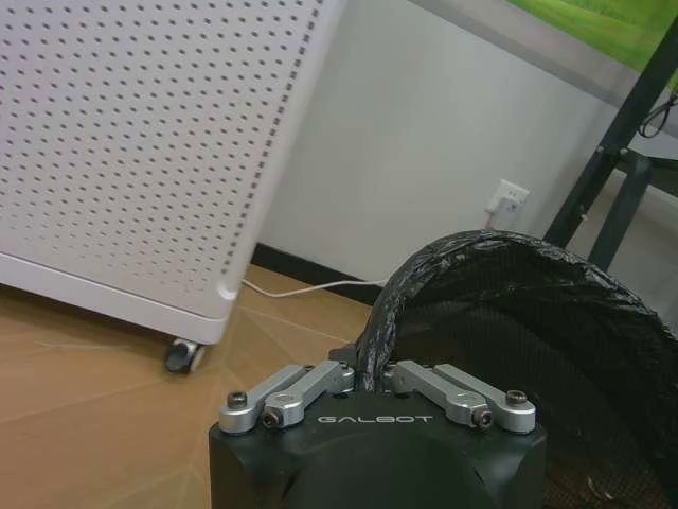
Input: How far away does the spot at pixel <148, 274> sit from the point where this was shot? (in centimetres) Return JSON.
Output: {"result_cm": 54.7}
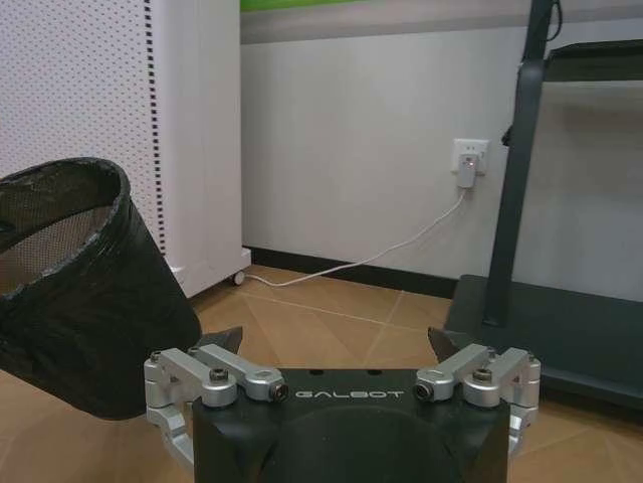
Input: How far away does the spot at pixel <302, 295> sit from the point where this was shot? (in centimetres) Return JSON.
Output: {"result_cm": 110.1}
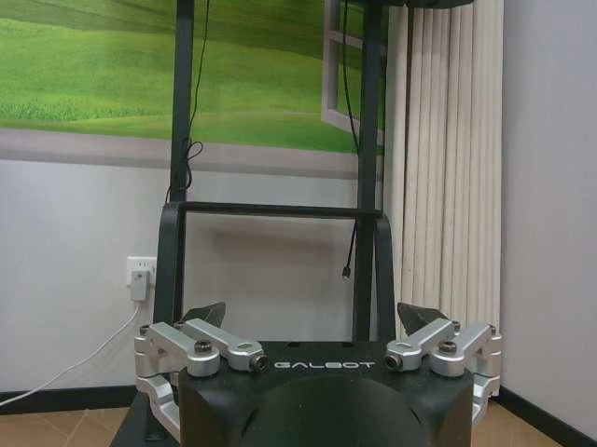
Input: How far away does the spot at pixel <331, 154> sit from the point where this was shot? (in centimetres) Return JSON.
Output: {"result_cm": 115.3}
